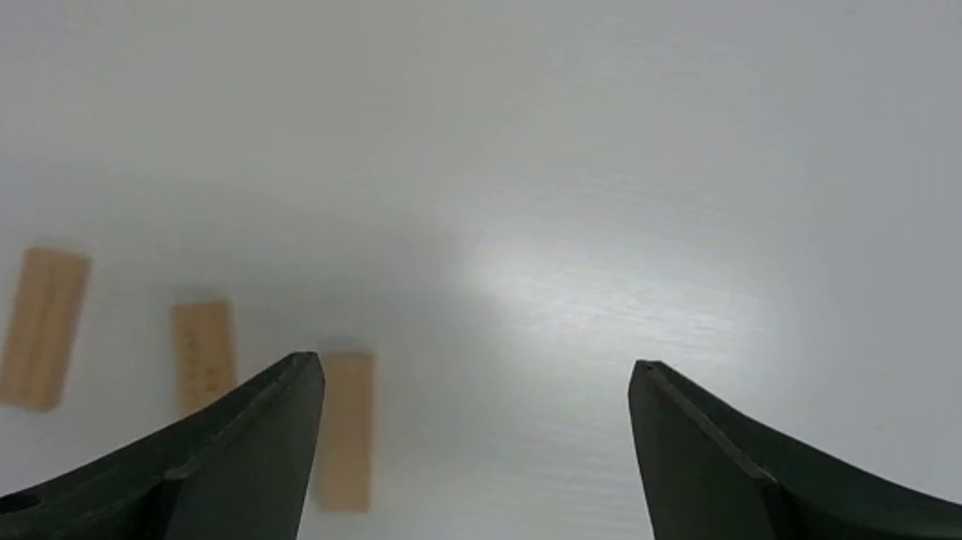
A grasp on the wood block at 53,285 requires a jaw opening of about 0.032 meters.
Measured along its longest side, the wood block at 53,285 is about 0.076 meters.
